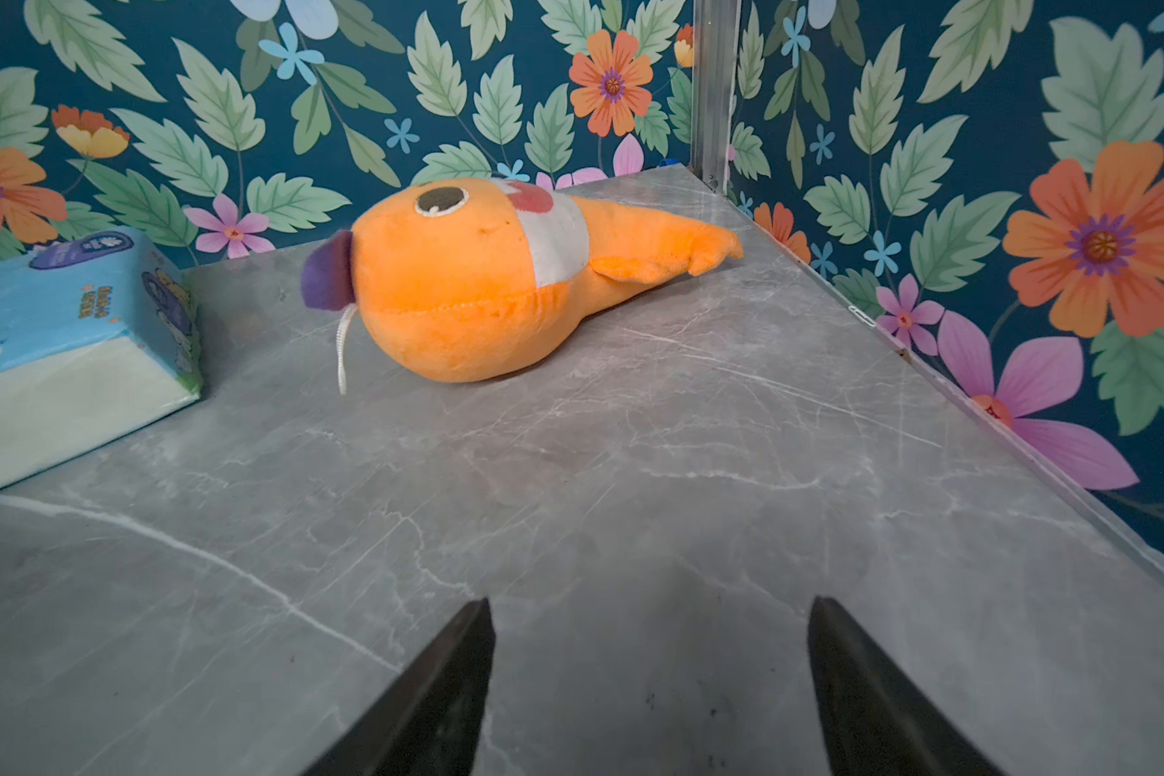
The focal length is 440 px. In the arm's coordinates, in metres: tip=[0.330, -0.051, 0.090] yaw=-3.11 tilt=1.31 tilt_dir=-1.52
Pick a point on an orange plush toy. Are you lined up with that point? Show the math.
Orange plush toy: at (475, 267)
Spot straight below the gripper: (659, 718)
Offset right in the picture ≈ -0.072 m
Offset up in the picture ≈ 0.135 m
Picture right, in the arm's axes = (cos(yaw), sin(yaw)) = (cos(-3.11), sin(-3.11)) = (-1.000, -0.032)
Picture up, in the arm's axes = (-sin(yaw), cos(yaw)) = (0.032, -1.000)
Move = offset right × picture right + offset up × picture up = -0.072 × (-1.000, -0.032) + 0.135 × (0.032, -1.000) = (0.076, -0.133) m
Target = tip + move = (0.330, -0.051) + (0.076, -0.133) = (0.406, -0.184) m
Length of the move = √(0.076² + (-0.133)²) = 0.153 m
Lined up (within 0.02 m)? 0.153 ≥ 0.02, so no
